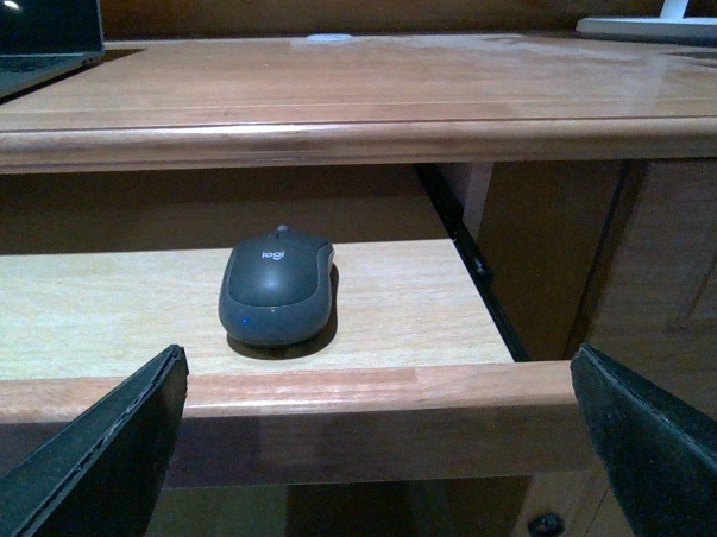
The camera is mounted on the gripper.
need to line the fingers up with the mouse, which way, left or right? Tell me briefly.
Answer: Hmm, left.
How far forward until the jaws are level with the mouse? Tell me briefly.
Answer: I'd say 4.2 in.
